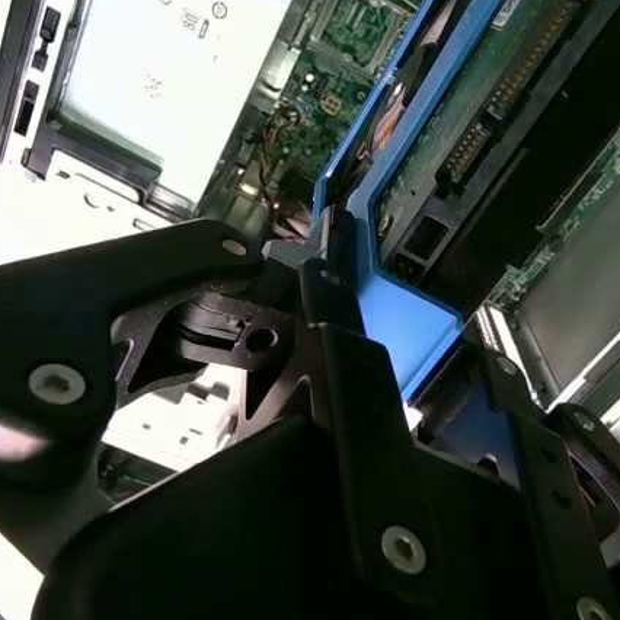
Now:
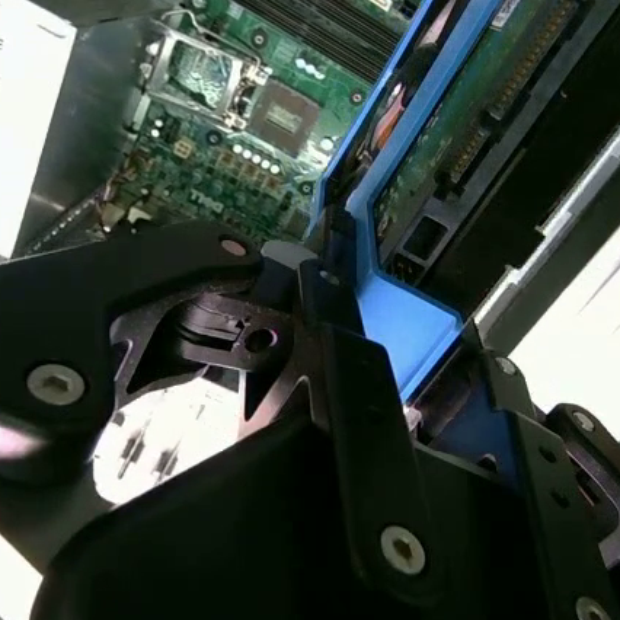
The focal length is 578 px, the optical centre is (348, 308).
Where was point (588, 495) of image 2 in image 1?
on the gripper
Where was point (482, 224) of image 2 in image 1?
moved
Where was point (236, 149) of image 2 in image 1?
hidden
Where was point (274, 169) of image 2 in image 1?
hidden
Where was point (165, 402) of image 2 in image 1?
hidden
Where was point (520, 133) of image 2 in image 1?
moved
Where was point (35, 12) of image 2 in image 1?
out of view
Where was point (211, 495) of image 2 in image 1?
on the gripper
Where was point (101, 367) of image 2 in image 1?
on the gripper
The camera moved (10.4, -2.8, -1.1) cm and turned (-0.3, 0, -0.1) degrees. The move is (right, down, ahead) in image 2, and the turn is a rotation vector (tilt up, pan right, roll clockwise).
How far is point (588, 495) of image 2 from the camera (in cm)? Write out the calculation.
Match in image 1: it moves with the camera, so can't triangulate
Depth by eye ≈ 11.3 cm
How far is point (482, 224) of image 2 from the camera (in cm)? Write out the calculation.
Match in image 1: it moved, so can't triangulate
Depth by eye ≈ 13.3 cm
